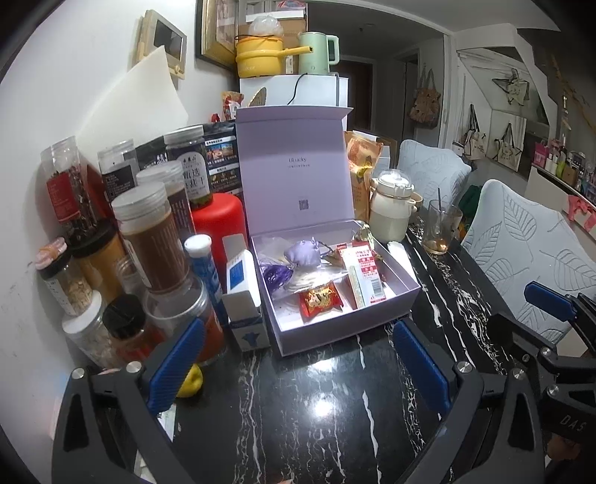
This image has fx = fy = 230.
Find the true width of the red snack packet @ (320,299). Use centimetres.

Best guess: 3.9 centimetres.

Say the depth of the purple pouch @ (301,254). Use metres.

Maybe 0.374 metres.

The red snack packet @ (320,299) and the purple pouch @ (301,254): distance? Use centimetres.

approx 8.2 centimetres

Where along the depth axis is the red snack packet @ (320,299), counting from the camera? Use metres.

0.336 metres, roughly.

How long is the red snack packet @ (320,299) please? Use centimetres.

It's 6.3 centimetres long.

